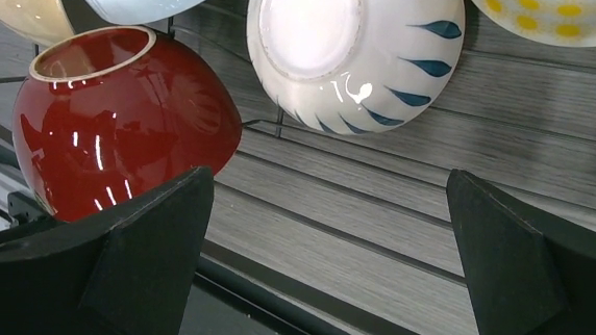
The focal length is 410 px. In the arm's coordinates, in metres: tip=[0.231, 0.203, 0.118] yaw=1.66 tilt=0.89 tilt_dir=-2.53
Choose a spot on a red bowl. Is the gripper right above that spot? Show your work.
Red bowl: at (121, 109)
Spot straight below the gripper: (424, 141)
Error right in the picture ≈ -0.097 m
Error up in the picture ≈ 0.022 m
Picture right, in the arm's axes = (cos(yaw), sin(yaw)) = (cos(1.66), sin(1.66)) = (-0.089, 0.996)
Picture up, in the arm's axes = (-sin(yaw), cos(yaw)) = (-0.996, -0.089)
Move = error right × picture right + error up × picture up = -0.097 × (-0.089, 0.996) + 0.022 × (-0.996, -0.089) = (-0.013, -0.099) m
Goal = tip + move = (0.231, 0.203) + (-0.013, -0.099) = (0.218, 0.104) m
Length of the move = √((-0.013)² + (-0.099)²) = 0.100 m
Lined up (within 0.02 m)? 0.100 ≥ 0.02, so no
